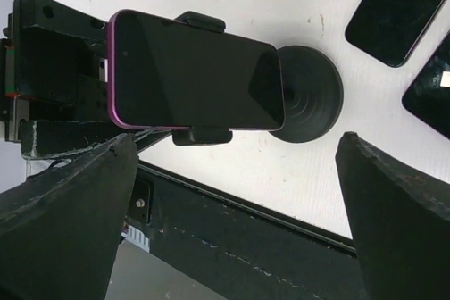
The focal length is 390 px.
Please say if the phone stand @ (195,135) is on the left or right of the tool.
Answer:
left
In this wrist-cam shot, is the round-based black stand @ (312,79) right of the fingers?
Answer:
Yes
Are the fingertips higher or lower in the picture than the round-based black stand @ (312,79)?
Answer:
Lower
